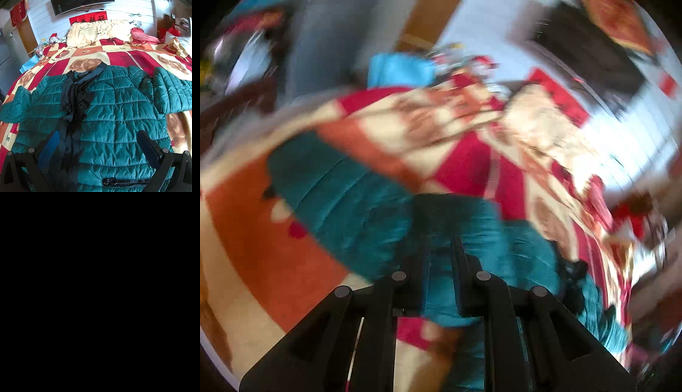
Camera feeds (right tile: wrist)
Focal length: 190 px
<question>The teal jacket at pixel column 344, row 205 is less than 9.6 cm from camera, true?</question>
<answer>no</answer>
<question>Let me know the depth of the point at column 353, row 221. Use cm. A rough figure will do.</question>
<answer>21 cm</answer>
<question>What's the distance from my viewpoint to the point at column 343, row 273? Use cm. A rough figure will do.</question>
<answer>19 cm</answer>
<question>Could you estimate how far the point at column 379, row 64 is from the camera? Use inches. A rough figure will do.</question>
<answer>28 in</answer>
